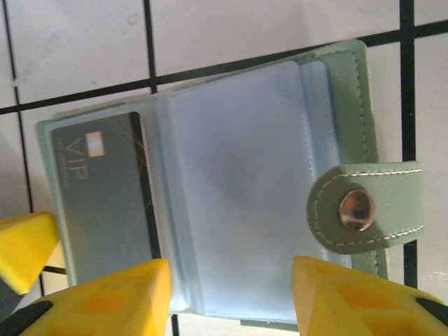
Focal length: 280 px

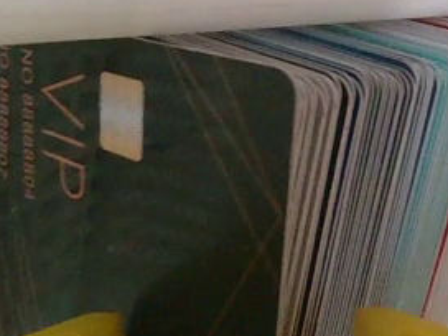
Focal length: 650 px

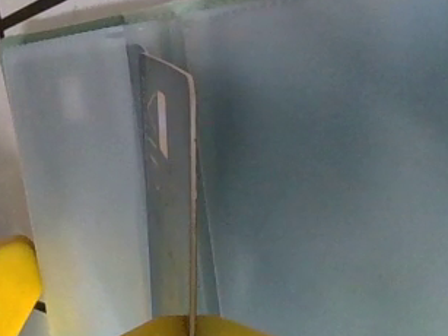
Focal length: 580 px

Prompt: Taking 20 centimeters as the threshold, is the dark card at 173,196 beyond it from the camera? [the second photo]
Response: No

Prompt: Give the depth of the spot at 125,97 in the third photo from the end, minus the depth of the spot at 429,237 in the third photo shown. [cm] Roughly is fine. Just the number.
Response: 5

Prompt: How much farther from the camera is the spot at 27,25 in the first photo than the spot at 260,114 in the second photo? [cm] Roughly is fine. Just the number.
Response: 8

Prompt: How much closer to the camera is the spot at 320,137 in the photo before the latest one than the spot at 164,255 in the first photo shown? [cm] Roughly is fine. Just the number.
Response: 5

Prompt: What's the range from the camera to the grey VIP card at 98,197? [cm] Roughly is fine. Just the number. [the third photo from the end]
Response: 13

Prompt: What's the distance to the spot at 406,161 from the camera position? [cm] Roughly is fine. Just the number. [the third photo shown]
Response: 8

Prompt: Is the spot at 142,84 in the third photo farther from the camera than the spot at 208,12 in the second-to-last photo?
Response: Yes

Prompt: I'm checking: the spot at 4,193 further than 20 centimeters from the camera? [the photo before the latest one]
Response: No

